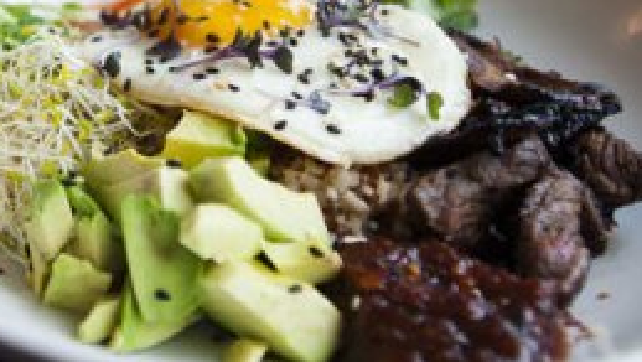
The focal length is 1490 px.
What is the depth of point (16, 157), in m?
0.38
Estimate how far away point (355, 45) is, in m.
0.39
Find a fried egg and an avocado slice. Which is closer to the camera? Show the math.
Fried egg: pixel (291, 65), depth ~ 38.6 cm
Avocado slice: pixel (273, 311), depth ~ 31.2 cm
Comparison: 31.2 < 38.6
Answer: avocado slice
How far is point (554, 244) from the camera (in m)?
0.34
